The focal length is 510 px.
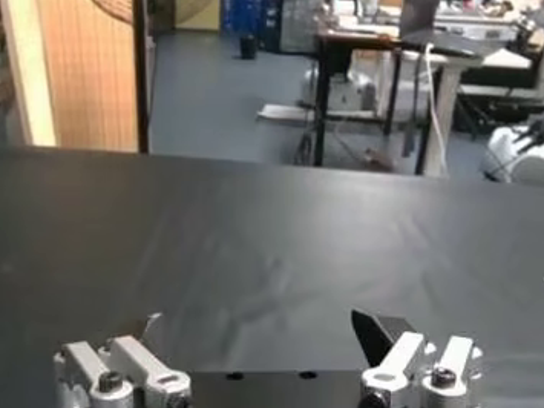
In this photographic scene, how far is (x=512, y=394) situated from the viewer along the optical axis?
32.5 cm

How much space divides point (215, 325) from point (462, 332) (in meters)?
0.179

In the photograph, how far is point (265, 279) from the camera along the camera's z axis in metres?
0.418

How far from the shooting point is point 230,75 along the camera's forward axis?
188.94 inches

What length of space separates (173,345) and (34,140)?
0.987m

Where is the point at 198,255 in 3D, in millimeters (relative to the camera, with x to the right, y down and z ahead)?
(-66, 45, 446)

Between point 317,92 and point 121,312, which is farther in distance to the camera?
point 317,92

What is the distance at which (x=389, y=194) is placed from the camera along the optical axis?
584mm

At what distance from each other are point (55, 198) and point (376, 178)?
37.1 centimetres

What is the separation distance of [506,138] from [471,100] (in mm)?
1186

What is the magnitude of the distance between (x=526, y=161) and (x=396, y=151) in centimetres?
77.4

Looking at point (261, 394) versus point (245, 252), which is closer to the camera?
point (261, 394)

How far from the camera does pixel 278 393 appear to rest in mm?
157

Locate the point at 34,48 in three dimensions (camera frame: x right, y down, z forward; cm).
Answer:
(-62.4, -40.8, 127.7)

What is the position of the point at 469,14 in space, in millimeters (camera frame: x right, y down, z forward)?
(1260, -1213, 3320)

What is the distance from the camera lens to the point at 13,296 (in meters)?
0.374

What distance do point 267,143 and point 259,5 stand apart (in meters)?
3.837

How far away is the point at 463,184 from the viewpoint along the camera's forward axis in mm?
616

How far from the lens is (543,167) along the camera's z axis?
2.504 m

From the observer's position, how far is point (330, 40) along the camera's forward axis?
7.000 feet

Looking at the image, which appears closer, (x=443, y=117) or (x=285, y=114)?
(x=443, y=117)

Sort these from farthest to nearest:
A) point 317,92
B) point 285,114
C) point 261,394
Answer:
1. point 285,114
2. point 317,92
3. point 261,394

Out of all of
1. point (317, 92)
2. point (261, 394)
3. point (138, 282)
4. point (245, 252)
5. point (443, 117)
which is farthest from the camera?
point (317, 92)
